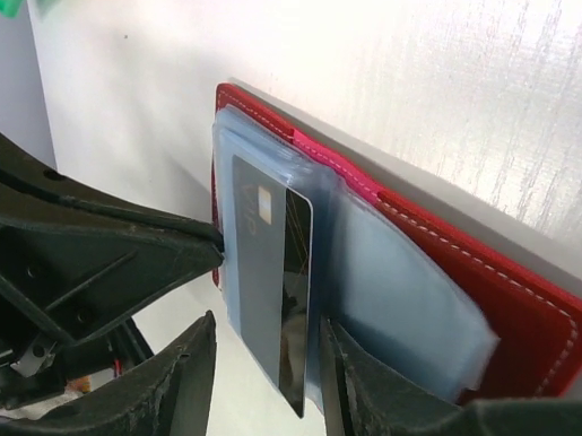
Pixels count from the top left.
Question: Were the wrist camera rolled upside down about its lens axis, would the black VIP credit card seen at (272, 214) show up to the right or left of the wallet? Answer in JSON.
Answer: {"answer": "right"}

Question: If the camera were rotated 180 degrees about its viewing axis, would the wallet appear to the left of the gripper? Answer in JSON.
Answer: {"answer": "yes"}

Question: To focus on the wallet instead of the black VIP credit card seen at (272, 214), should a photographer set the lens farther or nearer? Answer in JSON.
Answer: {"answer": "nearer"}

